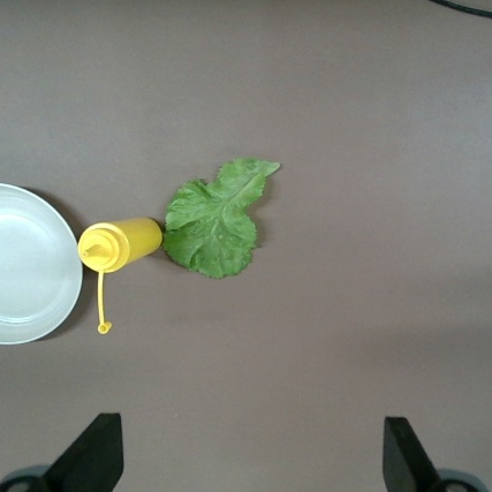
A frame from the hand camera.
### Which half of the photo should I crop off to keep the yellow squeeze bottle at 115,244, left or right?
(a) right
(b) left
(a)

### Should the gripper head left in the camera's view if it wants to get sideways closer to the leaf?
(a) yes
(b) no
(a)

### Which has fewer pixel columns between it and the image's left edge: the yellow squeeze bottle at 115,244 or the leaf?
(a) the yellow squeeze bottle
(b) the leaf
(a)

